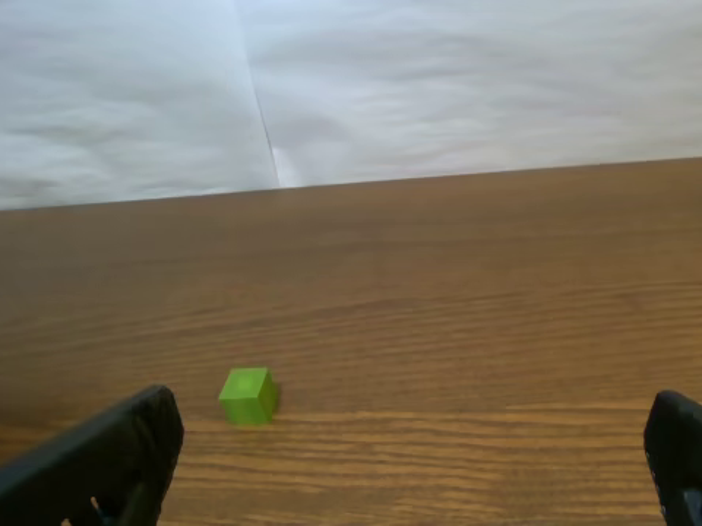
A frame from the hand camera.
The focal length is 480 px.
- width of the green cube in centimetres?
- 3.6 cm
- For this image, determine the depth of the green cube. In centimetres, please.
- 30.3 cm
